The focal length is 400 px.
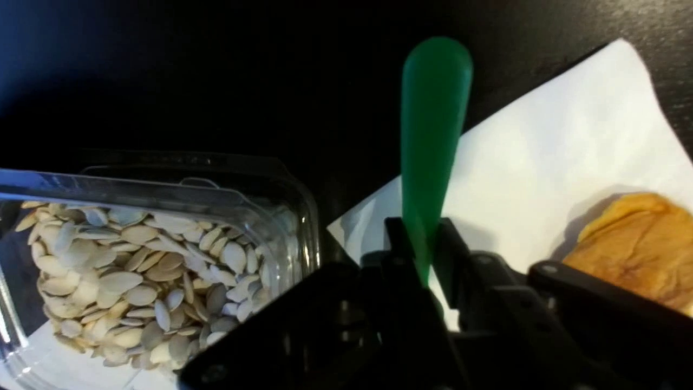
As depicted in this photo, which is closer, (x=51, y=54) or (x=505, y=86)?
(x=505, y=86)

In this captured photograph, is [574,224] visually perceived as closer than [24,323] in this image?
Yes

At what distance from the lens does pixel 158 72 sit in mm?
228

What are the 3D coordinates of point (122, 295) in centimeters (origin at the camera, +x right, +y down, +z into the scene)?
(-13.5, 5.8, 23.5)

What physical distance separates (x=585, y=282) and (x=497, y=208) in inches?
3.87

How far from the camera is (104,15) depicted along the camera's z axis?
22.2 centimetres

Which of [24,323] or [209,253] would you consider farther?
[24,323]

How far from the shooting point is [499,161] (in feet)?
0.66

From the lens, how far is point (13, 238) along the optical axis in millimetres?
234

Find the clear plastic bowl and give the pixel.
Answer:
(306,228)

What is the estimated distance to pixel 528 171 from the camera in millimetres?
200

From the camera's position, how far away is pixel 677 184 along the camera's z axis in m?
0.19

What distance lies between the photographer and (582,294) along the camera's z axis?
109mm

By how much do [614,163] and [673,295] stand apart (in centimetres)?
7.0

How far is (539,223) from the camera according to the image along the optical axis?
0.21m

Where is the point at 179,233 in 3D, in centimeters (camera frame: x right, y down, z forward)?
(-9.1, 1.9, 21.2)

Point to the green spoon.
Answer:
(433, 108)

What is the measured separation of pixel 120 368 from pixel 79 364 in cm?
3.6

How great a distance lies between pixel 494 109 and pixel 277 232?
12.1 cm
